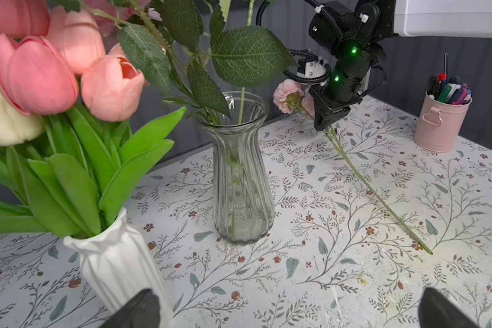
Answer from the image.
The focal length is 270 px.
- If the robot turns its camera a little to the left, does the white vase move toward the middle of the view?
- Yes
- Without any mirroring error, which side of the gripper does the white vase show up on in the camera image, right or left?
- Left
